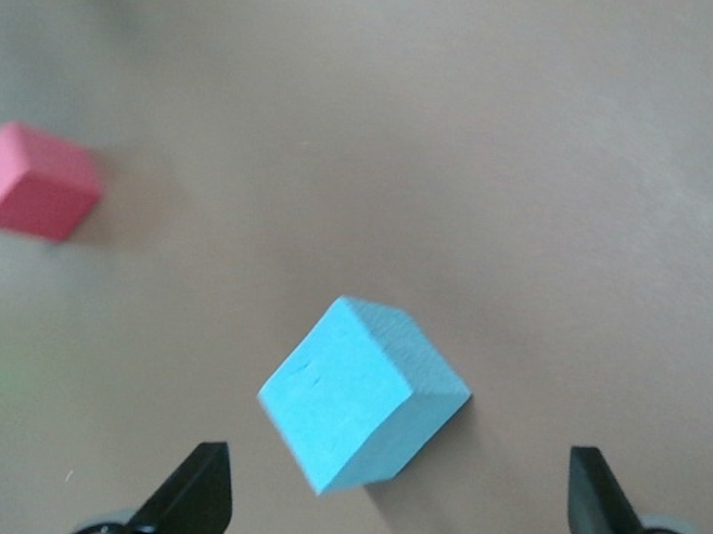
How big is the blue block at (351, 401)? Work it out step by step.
True size: about 8.4 cm
Edge pixels: (297, 459), (420, 330)
Size in pixels = sqrt((420 - 297)^2 + (459 - 330)^2) = 178 px
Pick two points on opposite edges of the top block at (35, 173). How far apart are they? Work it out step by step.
True size: about 8.1 cm
Edge pixels: (23, 233), (44, 131)
Size in pixels = sqrt((44 - 23)^2 + (233 - 131)^2) = 104 px
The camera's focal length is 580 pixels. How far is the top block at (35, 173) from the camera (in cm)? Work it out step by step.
Depth = focal length * true size / size in pixels = 580 * 8.1 / 104 = 45.2 cm
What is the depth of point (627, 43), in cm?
28.8
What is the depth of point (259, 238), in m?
0.37
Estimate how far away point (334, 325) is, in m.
0.26
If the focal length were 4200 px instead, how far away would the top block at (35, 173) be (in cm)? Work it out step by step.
Depth = focal length * true size / size in pixels = 4200 * 8.1 / 104 = 327.1 cm
